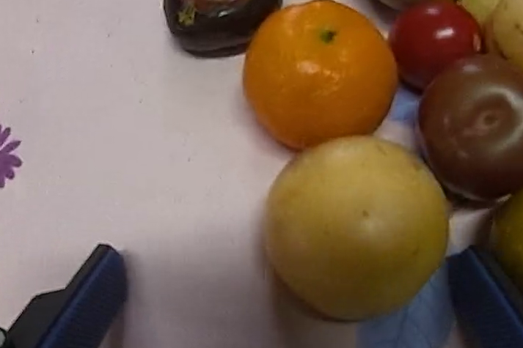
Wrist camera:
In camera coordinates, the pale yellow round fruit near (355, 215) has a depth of 10 centimetres.
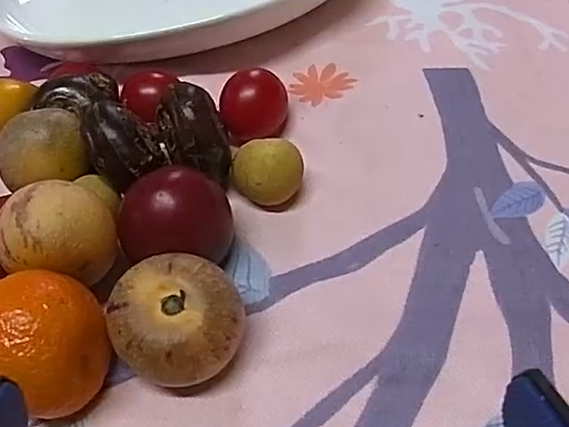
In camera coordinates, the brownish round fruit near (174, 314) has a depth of 16 centimetres.
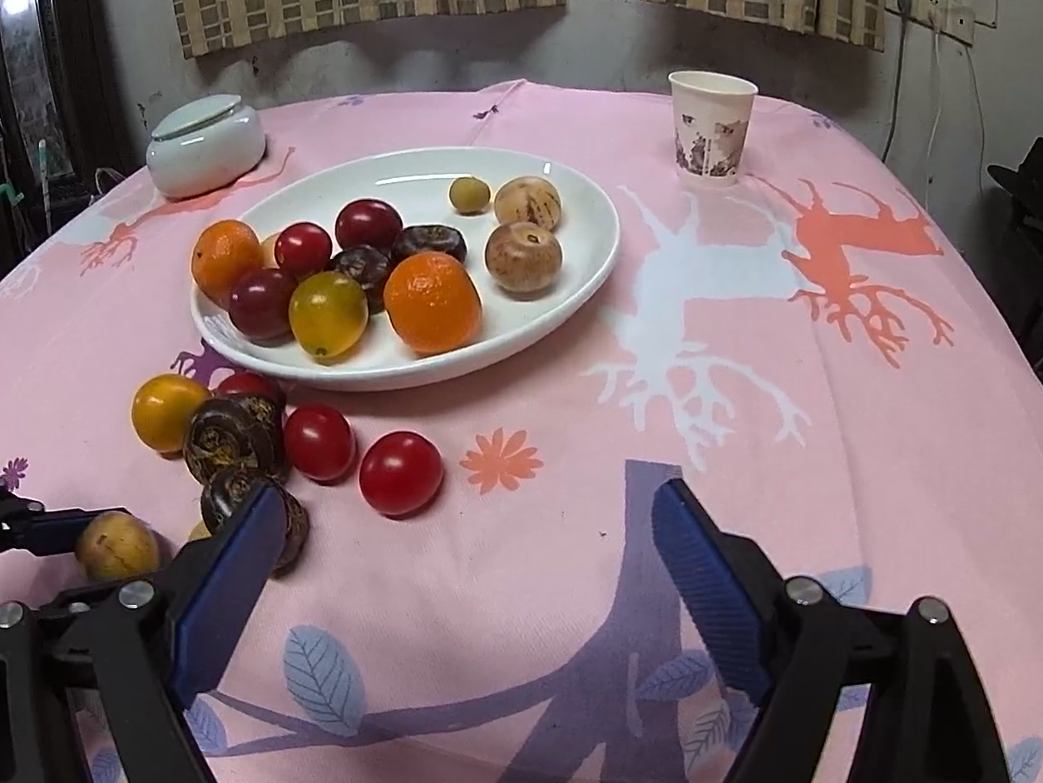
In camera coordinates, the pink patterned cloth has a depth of 14 centimetres.
